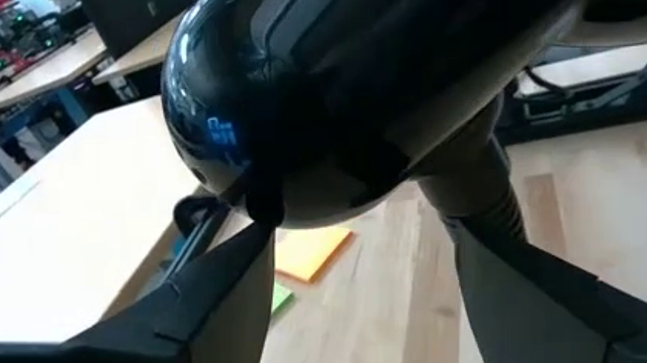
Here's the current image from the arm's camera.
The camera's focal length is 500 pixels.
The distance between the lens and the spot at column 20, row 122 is 10.3 feet.
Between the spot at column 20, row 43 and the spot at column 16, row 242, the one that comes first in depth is the spot at column 16, row 242.
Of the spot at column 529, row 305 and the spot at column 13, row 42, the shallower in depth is the spot at column 529, row 305.
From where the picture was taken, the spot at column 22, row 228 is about 3.2 feet away.
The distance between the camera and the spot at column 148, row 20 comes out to 7.9 feet.
